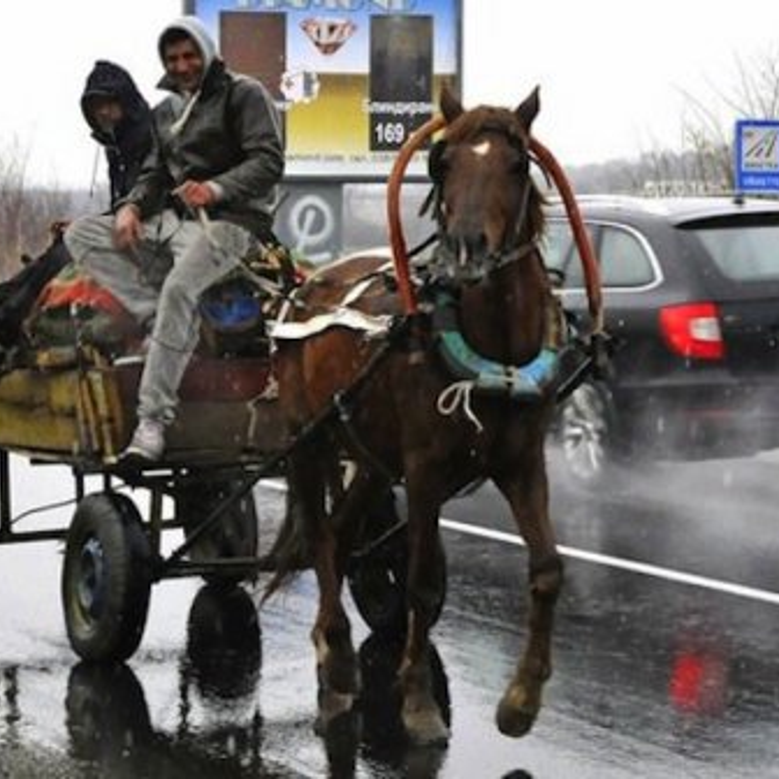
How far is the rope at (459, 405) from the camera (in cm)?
621.9
